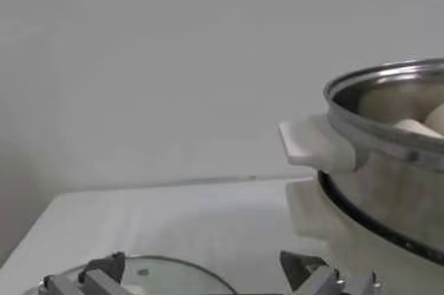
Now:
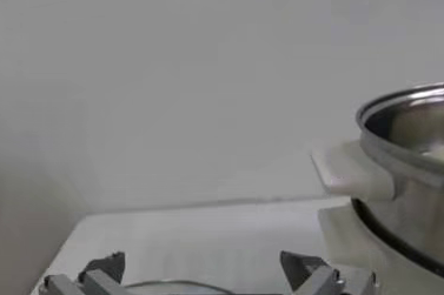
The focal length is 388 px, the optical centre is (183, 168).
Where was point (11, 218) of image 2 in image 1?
out of view
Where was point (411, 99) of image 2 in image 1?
[380, 76]
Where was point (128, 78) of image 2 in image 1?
[103, 52]
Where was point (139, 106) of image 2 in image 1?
[114, 81]
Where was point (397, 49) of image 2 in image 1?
[372, 29]
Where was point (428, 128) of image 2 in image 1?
[396, 106]
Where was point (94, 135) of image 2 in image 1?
[68, 110]
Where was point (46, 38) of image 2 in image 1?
[17, 7]
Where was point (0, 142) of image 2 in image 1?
out of view
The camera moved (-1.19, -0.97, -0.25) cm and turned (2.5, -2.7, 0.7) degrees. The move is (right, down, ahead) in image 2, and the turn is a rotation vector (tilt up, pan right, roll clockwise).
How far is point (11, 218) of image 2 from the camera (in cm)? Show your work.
Same point in image 1: out of view, so can't triangulate
Estimated depth: about 74.3 cm
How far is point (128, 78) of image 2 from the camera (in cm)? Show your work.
Same point in image 1: (103, 52)
Lens distortion: small
Corrected for the turn = (103, 52) rotated by (-2.5, 2.7, -0.7) degrees = (121, 72)
Shift in x = 121 - 128 = -7 px, too small to triangulate
Estimated depth: about 63.1 cm
